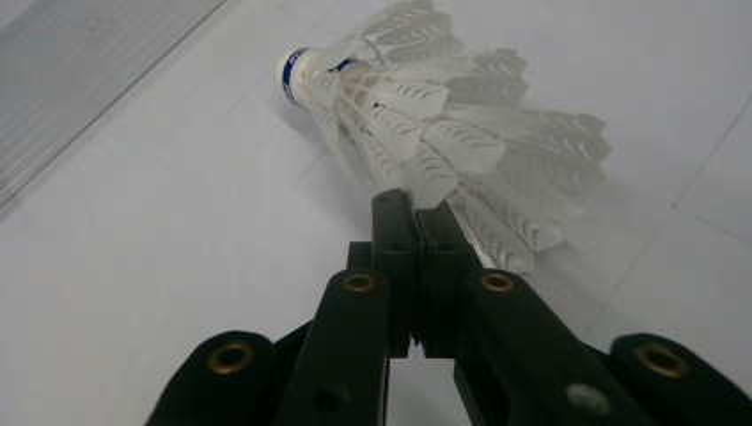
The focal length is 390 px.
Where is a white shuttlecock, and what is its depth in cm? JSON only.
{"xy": [431, 134], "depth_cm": 10.4}
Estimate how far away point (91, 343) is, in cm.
16.0
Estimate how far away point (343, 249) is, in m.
0.150
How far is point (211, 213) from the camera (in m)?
0.171
